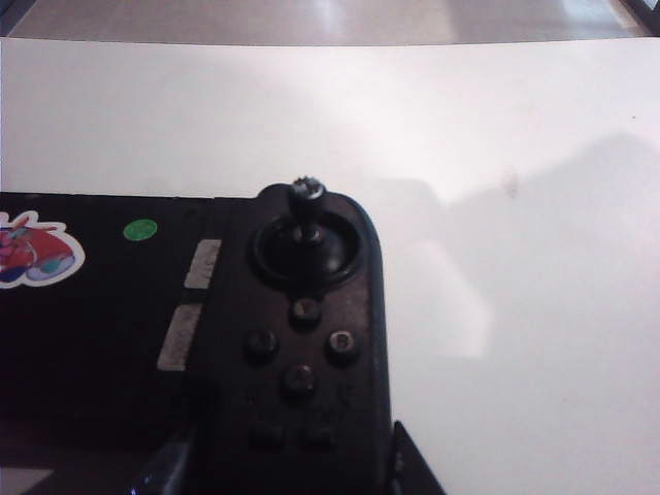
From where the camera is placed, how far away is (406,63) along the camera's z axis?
0.870ft

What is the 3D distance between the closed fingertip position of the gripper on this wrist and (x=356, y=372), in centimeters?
1.7

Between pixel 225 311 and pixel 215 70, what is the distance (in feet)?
0.607

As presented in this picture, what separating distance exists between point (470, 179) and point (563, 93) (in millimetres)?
91

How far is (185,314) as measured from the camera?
0.126 meters

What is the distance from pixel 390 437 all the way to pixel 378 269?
4.4 cm

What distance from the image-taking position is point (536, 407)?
0.479 ft

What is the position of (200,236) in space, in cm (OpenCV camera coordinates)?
(-4.2, -0.3, 14.6)

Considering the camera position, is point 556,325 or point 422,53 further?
point 422,53

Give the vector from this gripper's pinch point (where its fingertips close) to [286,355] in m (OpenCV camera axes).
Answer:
(-0.002, -0.013, 0.008)

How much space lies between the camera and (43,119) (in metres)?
0.225

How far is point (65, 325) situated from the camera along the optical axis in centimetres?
12.4

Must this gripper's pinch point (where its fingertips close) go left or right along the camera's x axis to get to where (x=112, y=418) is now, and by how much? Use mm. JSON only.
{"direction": "left", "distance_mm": 42}

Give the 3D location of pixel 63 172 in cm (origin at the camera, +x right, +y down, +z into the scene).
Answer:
(-11.8, -3.2, 20.4)

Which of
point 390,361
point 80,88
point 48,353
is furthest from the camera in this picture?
point 80,88

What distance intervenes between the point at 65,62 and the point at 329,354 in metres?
0.245

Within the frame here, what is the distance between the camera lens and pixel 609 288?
0.174m

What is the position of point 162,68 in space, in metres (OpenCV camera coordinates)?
(-0.094, -0.096, 0.255)

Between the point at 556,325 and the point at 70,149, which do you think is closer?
the point at 556,325

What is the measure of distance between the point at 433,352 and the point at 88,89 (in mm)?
214

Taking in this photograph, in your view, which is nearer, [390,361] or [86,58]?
[390,361]

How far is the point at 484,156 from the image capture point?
21.8 centimetres

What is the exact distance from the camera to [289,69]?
25.8cm

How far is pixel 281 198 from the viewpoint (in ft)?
0.461

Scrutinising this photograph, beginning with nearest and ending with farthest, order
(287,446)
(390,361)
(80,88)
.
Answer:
1. (287,446)
2. (390,361)
3. (80,88)

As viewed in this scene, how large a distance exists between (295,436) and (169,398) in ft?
0.118

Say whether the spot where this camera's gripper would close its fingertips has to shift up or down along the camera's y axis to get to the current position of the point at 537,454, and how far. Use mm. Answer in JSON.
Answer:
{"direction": "down", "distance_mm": 23}
